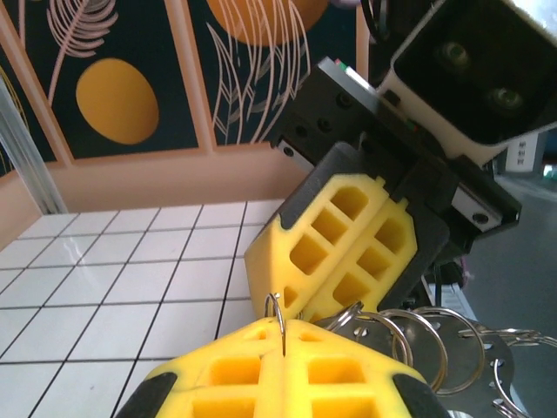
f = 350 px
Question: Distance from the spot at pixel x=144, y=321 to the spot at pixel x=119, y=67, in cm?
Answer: Approximately 51.3 centimeters.

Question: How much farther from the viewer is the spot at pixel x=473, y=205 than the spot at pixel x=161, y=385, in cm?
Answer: I'd say 8.3 centimeters.

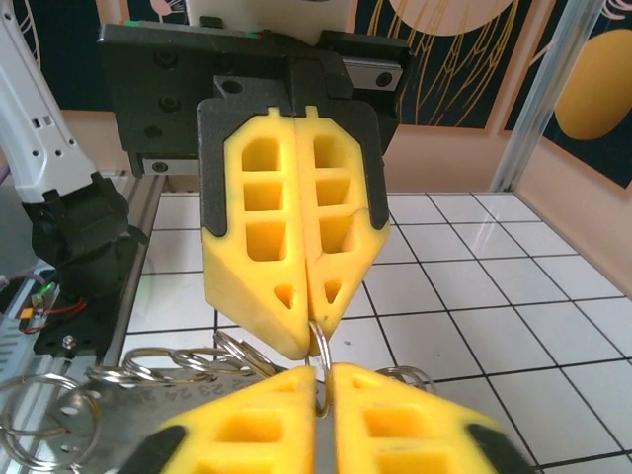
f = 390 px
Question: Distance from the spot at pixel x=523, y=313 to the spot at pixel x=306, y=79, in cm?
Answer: Approximately 52.7 centimeters.

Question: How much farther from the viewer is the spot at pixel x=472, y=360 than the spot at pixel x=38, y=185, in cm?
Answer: I'd say 9.9 centimeters.

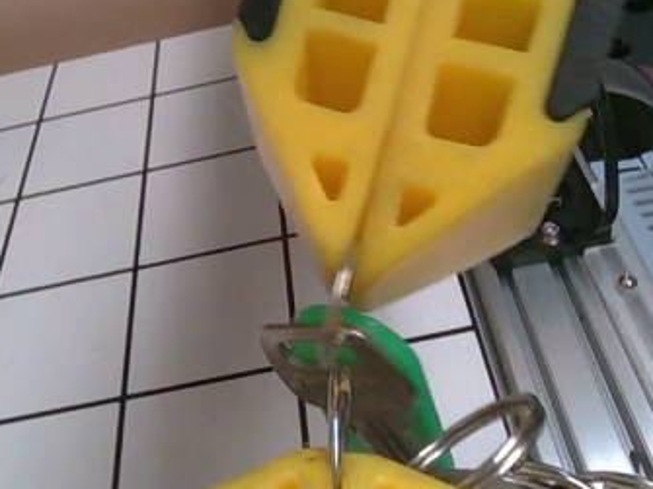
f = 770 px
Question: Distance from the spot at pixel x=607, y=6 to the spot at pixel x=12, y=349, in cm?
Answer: Approximately 44.9 centimeters.

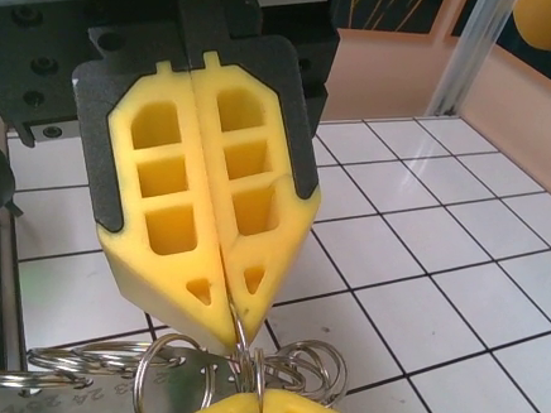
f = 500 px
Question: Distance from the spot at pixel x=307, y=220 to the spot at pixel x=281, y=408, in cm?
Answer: Approximately 4.6 centimeters.

